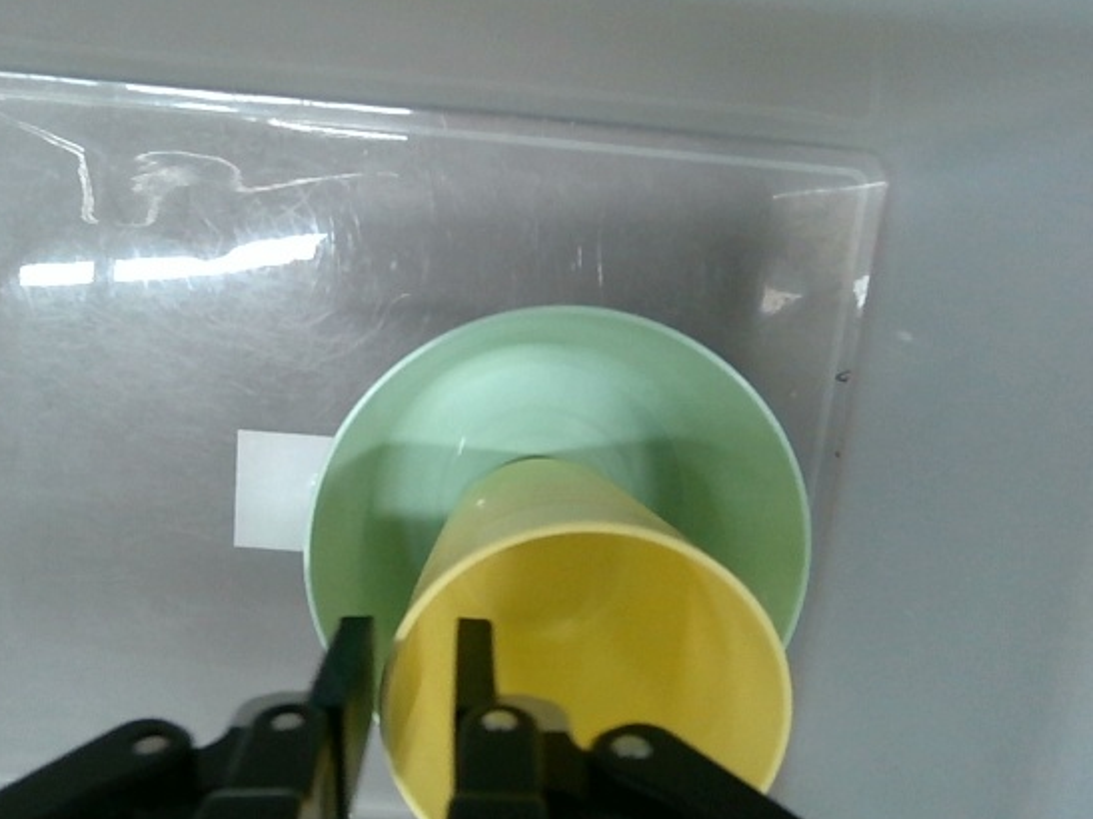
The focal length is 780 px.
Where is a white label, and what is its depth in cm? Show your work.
Position in the image: (276, 492)
Edges: (275, 550), (284, 435)
Size in pixels = √((284 - 275)² + (550 - 435)²) = 115 px
Actual size ≈ 3.6 cm
Distance from the camera = focal length · actual size / size in pixels = 780 · 3.6 / 115 = 24.4 cm
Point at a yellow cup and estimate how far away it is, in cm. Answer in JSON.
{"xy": [614, 634], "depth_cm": 21.2}
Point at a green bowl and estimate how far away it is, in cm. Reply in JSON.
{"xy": [696, 416], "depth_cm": 21.0}
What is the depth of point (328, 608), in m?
0.194
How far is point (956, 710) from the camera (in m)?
0.181
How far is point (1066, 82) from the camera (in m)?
0.141
